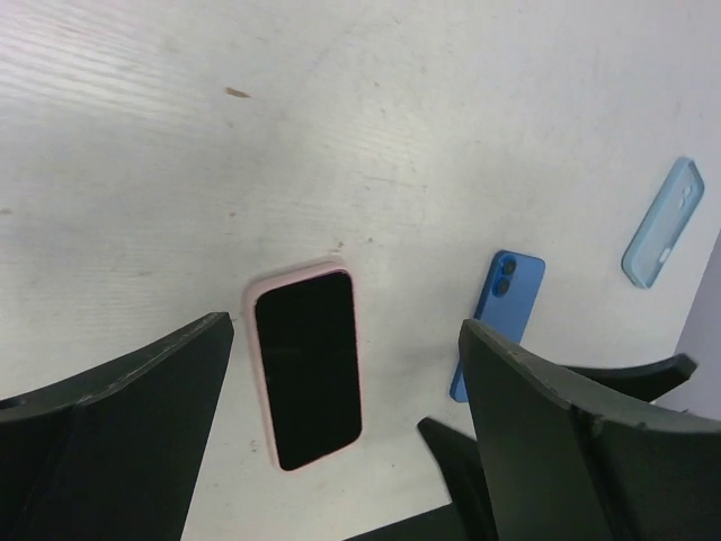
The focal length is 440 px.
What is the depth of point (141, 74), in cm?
21.1
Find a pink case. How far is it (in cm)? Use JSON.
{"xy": [294, 275], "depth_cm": 28.6}
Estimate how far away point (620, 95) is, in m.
0.413
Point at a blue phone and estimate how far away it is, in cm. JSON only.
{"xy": [514, 278], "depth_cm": 39.6}
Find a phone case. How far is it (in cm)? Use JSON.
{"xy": [679, 196], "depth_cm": 52.1}
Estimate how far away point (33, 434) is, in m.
0.061
